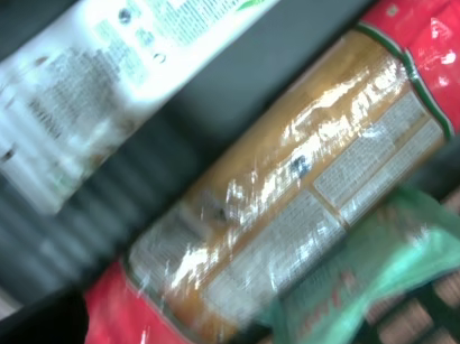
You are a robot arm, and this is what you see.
Q: is the green packet left of your jaws?
A: No B: Yes
A: A
Q: Would the gripper's fingertips be short of the green packet after a 4 centimetres push forward?
A: Yes B: No
A: A
